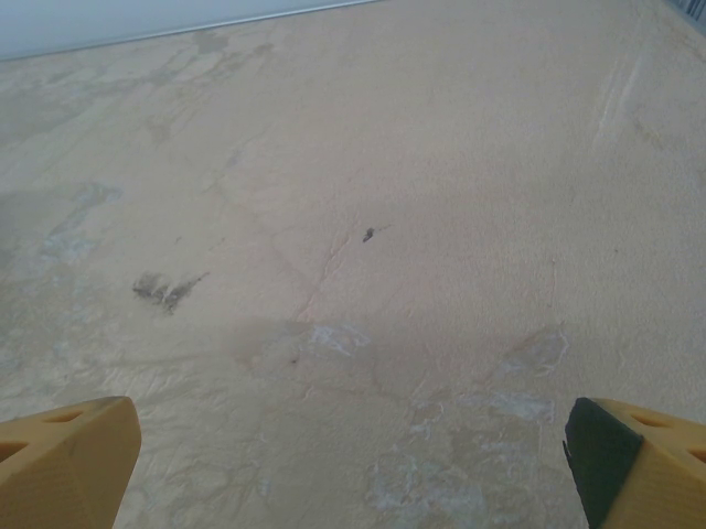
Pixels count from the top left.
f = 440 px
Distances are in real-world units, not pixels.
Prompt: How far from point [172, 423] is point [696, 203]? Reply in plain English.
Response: I get 24.0 cm.

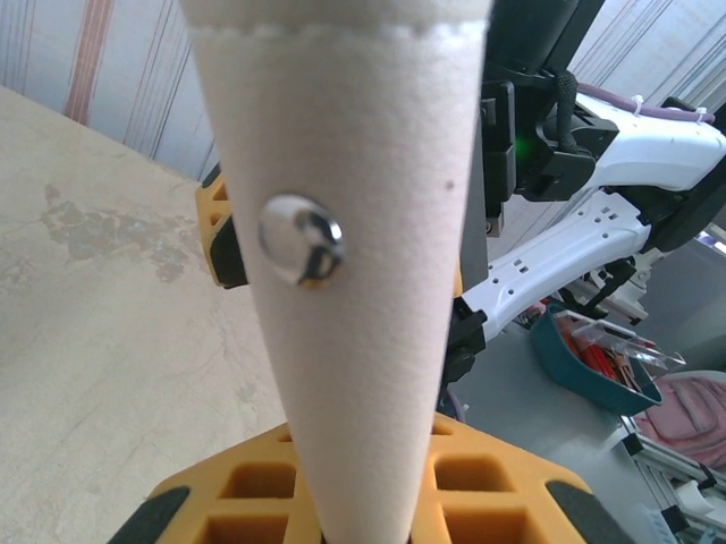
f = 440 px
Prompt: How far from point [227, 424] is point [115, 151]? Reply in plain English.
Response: I get 41.5 cm.

